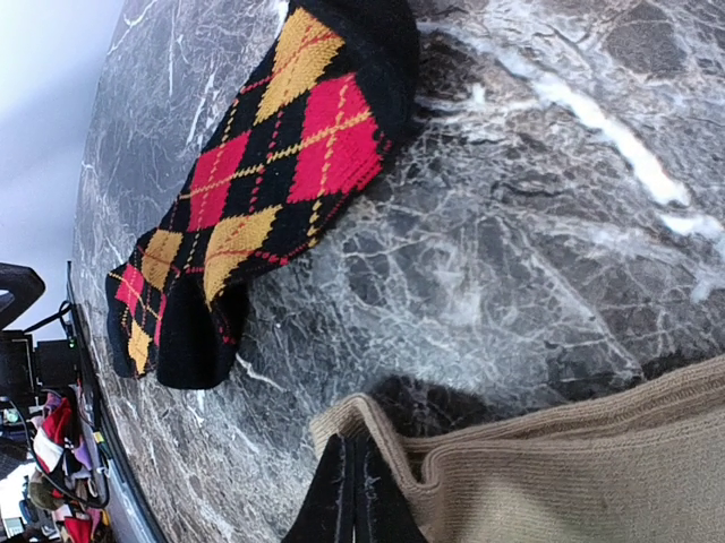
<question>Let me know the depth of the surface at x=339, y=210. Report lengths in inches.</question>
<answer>3.9 in.</answer>
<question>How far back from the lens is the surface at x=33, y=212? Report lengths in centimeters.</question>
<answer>47.5 cm.</answer>
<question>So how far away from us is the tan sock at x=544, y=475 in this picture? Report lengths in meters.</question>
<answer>0.063 m.</answer>
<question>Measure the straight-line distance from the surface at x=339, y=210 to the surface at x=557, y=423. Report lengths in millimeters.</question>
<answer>72 mm.</answer>
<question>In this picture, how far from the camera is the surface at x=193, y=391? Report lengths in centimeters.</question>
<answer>17.6 cm.</answer>
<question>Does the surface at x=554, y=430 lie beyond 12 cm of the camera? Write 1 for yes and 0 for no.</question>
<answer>0</answer>
